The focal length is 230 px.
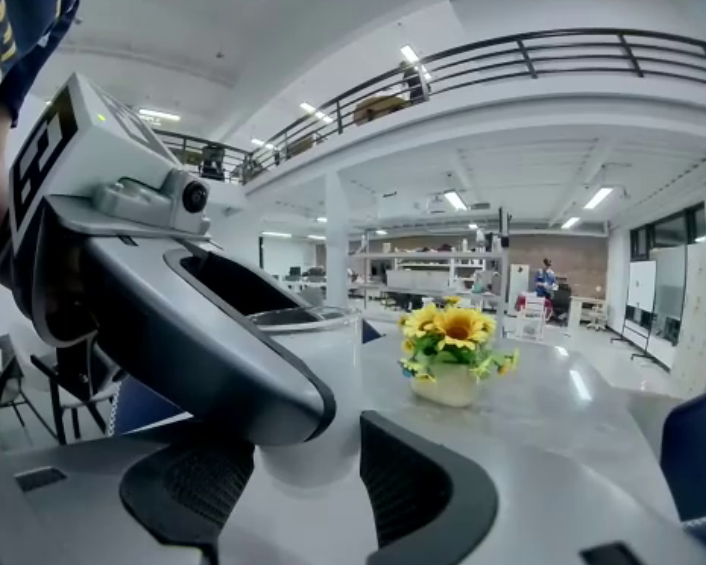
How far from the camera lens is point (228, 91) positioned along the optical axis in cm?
443.6

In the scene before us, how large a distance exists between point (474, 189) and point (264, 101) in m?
4.83

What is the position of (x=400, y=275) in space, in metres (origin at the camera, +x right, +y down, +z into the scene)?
(0.586, -0.087, 2.884)

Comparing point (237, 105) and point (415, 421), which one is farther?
point (237, 105)

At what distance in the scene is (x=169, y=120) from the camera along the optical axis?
4.69 meters

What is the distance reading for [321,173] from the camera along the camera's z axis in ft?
10.71

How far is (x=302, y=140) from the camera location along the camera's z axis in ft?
12.44

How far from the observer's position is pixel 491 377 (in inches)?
18.90

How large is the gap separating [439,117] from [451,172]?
1503 mm

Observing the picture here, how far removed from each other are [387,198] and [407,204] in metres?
0.24

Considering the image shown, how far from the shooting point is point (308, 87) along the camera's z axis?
4812 millimetres

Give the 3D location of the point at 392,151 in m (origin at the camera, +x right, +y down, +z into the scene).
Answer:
(0.519, -1.583, 2.637)

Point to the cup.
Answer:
(342, 389)

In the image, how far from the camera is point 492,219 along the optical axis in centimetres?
233.7

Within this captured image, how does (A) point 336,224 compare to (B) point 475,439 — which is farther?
(A) point 336,224

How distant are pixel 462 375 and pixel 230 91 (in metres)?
7.29

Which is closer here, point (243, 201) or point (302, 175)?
point (302, 175)

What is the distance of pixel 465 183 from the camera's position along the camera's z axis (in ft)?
12.45
